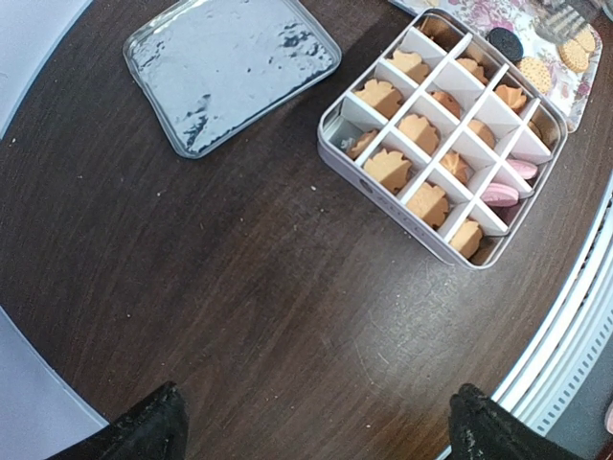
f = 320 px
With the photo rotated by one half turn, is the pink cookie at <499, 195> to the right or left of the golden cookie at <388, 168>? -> left
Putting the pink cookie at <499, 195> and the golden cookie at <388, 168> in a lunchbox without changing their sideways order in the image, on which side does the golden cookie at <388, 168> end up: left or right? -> left
